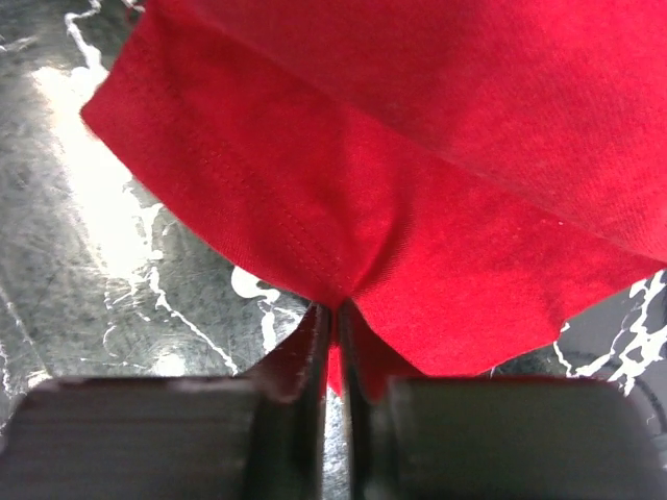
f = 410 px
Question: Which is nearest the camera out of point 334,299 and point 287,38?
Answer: point 287,38

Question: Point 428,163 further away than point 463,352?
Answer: no

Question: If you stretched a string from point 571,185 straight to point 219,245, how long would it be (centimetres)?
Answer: 11.5 cm

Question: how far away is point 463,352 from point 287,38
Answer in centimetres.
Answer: 14.1 cm

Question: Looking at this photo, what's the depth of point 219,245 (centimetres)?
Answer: 12.5 cm

